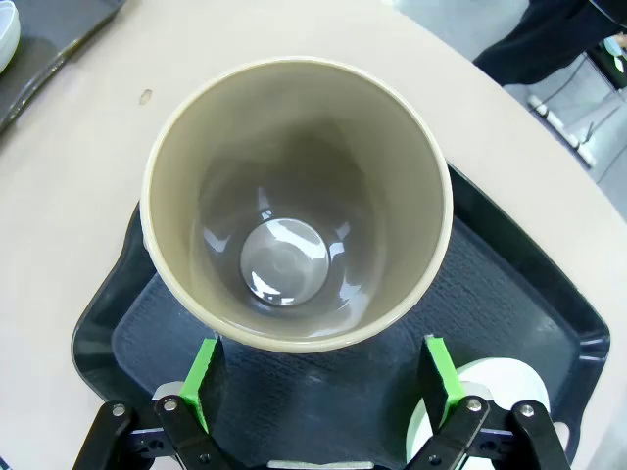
What distance is the point at (382,148) from the camera at? That's 12 cm.
What distance separates the black tray at (490,304) from the camera? Its depth is about 27 cm.
What distance is there between the point at (599,356) and the point at (391,183)? About 31 cm apart.
